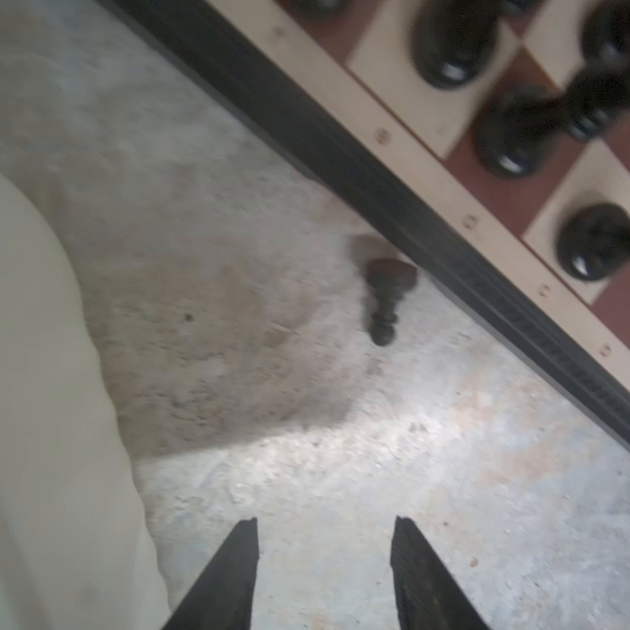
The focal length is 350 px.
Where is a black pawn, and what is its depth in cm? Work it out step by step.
Pixel: (390, 274)
Edges: (392, 259), (392, 342)
Apparent size = 342 - 259 = 83 px
Real size ~ 2.5 cm
Depth = focal length * real size / apparent size = 350 * 2.5 / 83 = 10.5 cm
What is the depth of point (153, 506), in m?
0.120
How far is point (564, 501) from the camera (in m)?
0.146
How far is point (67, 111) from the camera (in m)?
0.090
